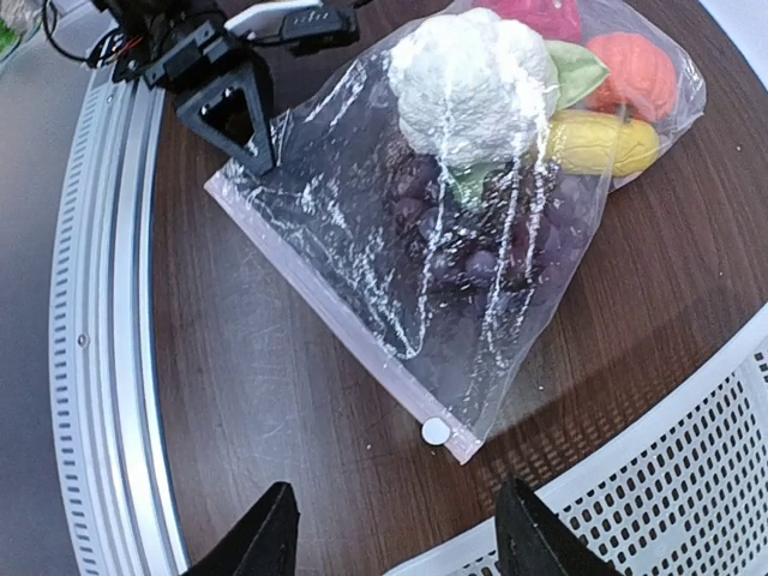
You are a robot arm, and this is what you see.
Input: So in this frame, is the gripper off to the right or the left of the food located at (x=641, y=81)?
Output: Left
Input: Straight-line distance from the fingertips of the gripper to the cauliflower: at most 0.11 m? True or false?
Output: False
